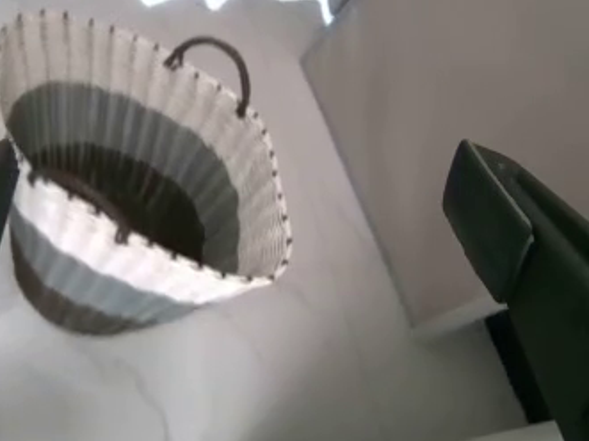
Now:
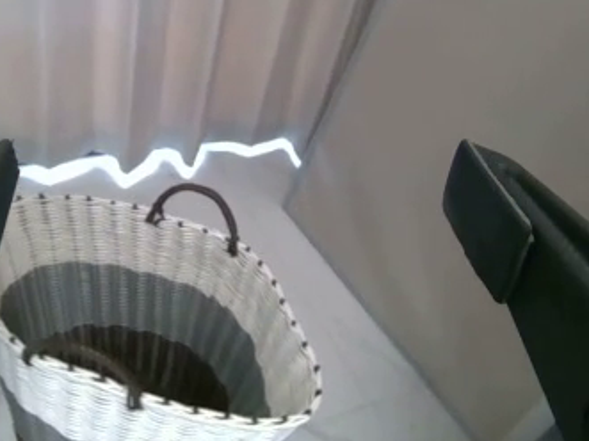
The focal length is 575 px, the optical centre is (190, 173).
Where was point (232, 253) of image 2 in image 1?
[239, 114]
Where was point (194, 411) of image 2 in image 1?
[172, 258]
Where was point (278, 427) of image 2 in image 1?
[242, 285]
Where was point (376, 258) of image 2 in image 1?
[375, 136]
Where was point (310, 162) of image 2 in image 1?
[340, 24]
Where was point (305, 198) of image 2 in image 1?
[324, 58]
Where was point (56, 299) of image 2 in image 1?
[63, 114]
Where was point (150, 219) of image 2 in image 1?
[168, 63]
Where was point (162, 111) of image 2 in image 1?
out of view
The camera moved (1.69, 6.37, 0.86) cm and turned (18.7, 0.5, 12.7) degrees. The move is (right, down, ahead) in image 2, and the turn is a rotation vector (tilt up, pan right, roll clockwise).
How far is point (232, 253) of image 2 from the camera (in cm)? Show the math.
In image 1: (239, 114)
Lens distortion: small
With the camera's turn undone = (239, 114) rotated by (-18.7, -0.5, -12.7) degrees = (241, 293)
Shift in y = 293 - 253 = 40 px
Pixels from centre = 293 - 173 = 120 px
Depth = (focal length * move down - pixels from centre * move ahead) / shift = (575 * 6.37 - 120 * 0.86) / 40 = (3662.75 - 103.2) / 40 = 3559.55 / 40 = 89.0 cm
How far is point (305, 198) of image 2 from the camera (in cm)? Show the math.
In image 1: (324, 58)
Lens distortion: small
With the camera's turn undone = (324, 58) rotated by (-18.7, -0.5, -12.7) degrees = (309, 220)
Shift in y = 220 - 198 = 22 px
Pixels from centre = 220 - 173 = 47 px
Depth = (focal length * move down - pixels from centre * move ahead) / shift = (575 * 6.37 - 47 * 0.86) / 22 = (3662.75 - 40.42) / 22 = 3622.33 / 22 = 164.7 cm
